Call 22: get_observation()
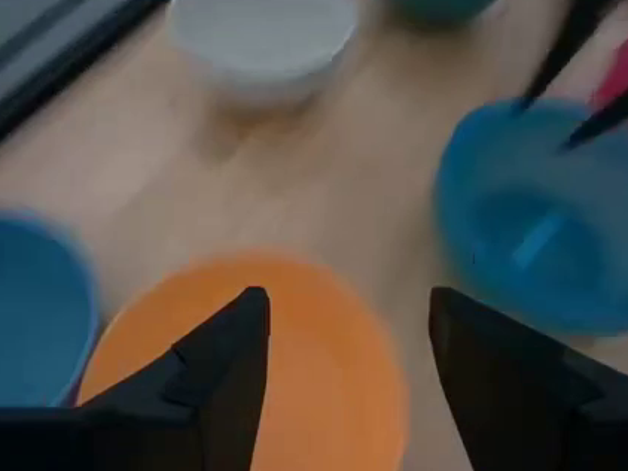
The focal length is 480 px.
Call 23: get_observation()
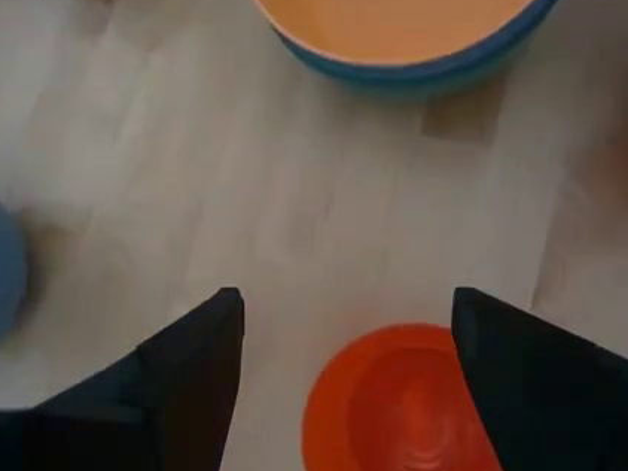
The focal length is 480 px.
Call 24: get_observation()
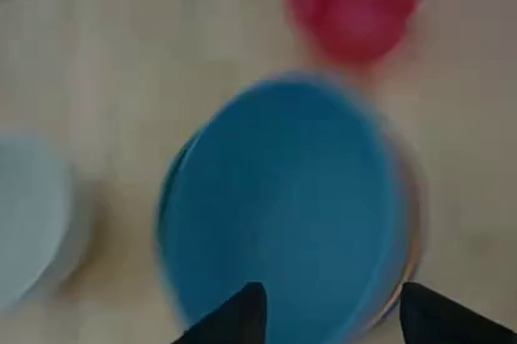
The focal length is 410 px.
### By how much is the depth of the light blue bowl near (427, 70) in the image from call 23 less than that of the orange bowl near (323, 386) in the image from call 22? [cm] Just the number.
8.7

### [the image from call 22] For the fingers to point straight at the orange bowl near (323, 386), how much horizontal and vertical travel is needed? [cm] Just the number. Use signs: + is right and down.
(-0.3, 15.0)

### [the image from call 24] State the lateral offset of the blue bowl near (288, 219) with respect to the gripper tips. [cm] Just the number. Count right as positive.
-1.9

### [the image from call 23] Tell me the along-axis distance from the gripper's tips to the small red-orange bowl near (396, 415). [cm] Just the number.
12.9

